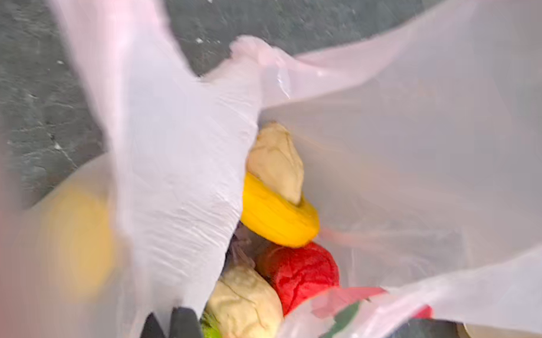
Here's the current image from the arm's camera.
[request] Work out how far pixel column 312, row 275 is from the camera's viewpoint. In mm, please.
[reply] 369 millimeters
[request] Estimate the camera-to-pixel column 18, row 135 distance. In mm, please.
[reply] 274 millimeters
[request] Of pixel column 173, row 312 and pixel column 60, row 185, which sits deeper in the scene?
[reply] Pixel column 60, row 185
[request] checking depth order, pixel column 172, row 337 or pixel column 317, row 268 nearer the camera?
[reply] Pixel column 172, row 337
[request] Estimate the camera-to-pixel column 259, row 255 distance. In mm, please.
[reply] 402 millimeters
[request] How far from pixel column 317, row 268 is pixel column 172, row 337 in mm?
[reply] 295 millimeters
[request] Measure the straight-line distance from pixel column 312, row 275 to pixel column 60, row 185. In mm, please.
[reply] 223 millimeters
